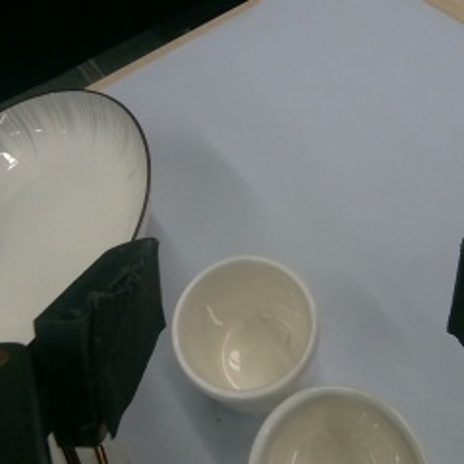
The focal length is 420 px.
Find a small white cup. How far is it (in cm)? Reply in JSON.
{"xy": [244, 321], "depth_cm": 23.3}
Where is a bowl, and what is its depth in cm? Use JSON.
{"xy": [333, 426], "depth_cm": 18.2}
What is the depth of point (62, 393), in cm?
6.6
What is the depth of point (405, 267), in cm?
25.0
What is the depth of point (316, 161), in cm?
29.8
